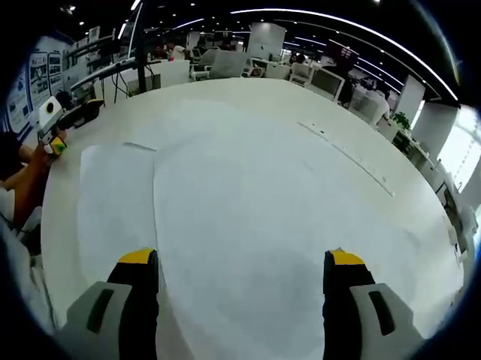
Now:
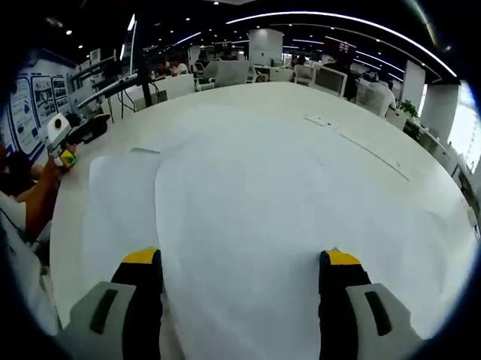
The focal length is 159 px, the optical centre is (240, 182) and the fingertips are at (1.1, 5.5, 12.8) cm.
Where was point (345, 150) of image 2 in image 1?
[335, 161]
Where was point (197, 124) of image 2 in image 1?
[191, 118]
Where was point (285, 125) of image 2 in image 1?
[279, 129]
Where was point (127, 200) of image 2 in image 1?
[120, 197]
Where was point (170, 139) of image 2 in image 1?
[164, 132]
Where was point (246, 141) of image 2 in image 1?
[241, 143]
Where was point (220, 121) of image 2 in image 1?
[215, 118]
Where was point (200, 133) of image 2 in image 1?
[194, 129]
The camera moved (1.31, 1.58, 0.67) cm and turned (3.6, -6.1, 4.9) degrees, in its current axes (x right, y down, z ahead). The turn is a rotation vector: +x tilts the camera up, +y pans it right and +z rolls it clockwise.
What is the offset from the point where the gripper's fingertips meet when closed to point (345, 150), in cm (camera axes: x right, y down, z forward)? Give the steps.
Same point in image 1: (335, 161)
Lens distortion: too large to triangulate
Estimated depth: about 23.4 cm
Right of the camera: about 18.6 cm
Down from the camera: about -5.7 cm
Offset = (right, down, depth) - fingertips = (18.6, -5.7, 23.4) - (1.1, 5.5, 12.8) = (17.5, -11.2, 10.6) cm
Between the fingers? no
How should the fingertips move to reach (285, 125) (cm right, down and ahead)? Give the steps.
Same point in image 1: (279, 129)
Lens distortion: small
Corrected for the turn = (279, 129) rotated by (-3.6, 6.1, -4.9) degrees = (292, 135)
Parallax in y = 135 - 125 = 10 px
Pixels from centre = 135 - 182 = -47 px
Depth = (focal length * move down - pixels from centre * move ahead) / parallax = (159 * 1.58 - (-47) * 0.67) / 10 = (251.22 - (-31.49)) / 10 = 282.71 / 10 = 28.3 cm
Right of the camera: about 8.5 cm
Down from the camera: about -10.9 cm
Offset = (right, down, depth) - fingertips = (8.5, -10.9, 28.3) - (1.1, 5.5, 12.8) = (7.4, -16.4, 15.5) cm
Between the fingers? no
